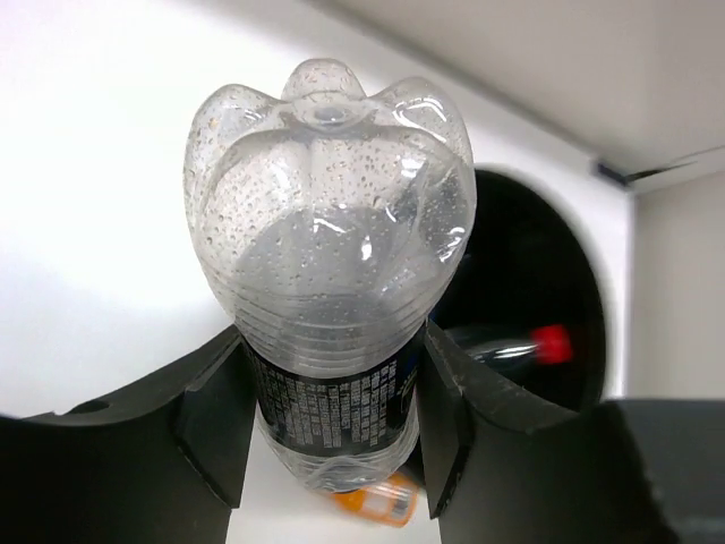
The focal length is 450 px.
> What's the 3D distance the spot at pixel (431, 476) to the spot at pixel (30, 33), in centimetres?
about 55.4 cm
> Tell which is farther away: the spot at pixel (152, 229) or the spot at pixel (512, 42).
the spot at pixel (512, 42)
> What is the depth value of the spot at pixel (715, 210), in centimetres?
about 76.0 cm
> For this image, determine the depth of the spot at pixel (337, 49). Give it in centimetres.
about 59.4 cm
